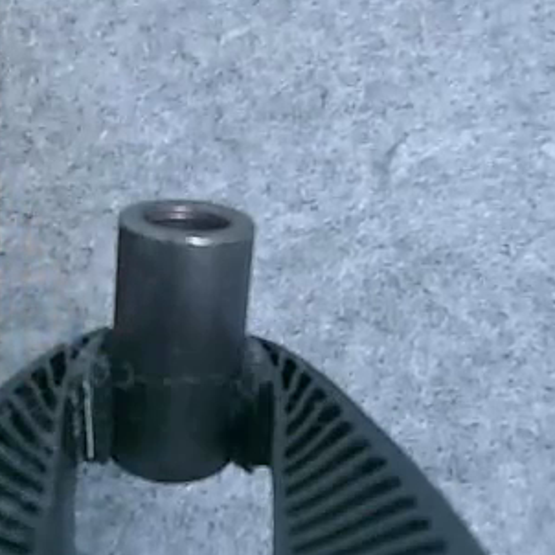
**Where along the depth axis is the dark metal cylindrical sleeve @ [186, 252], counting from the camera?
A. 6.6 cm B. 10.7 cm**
B

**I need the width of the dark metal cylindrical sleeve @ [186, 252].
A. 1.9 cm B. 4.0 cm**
A

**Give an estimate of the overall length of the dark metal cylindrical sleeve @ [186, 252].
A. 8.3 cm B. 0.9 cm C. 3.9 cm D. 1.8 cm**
C

